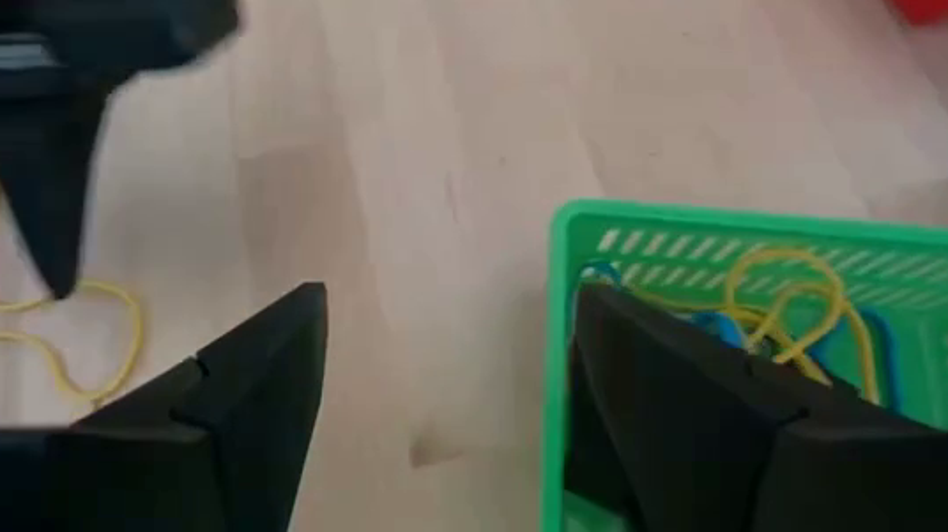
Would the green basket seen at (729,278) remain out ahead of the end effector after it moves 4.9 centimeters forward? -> Yes.
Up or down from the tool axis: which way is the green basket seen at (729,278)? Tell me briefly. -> The gripper should go down.
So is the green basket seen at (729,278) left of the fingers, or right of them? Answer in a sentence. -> Relative to the gripper, the green basket seen at (729,278) is on the right.
